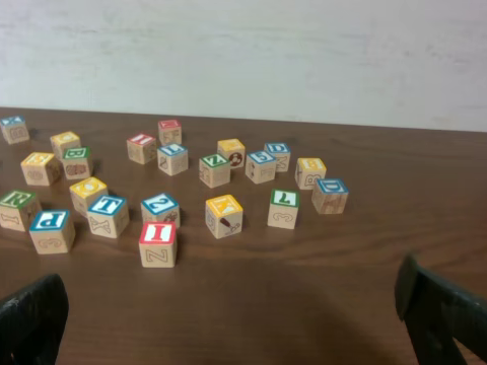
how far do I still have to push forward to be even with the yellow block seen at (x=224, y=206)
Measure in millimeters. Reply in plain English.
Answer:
The yellow block seen at (x=224, y=206) lies ahead of the gripper tips, along the gripper axis, by 223 millimetres.
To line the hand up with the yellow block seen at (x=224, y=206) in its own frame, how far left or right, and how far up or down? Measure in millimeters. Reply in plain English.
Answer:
The sideways and vertical offset from the gripper's axis to the yellow block seen at (x=224, y=206) is 4 millimetres to the left and 92 millimetres down.
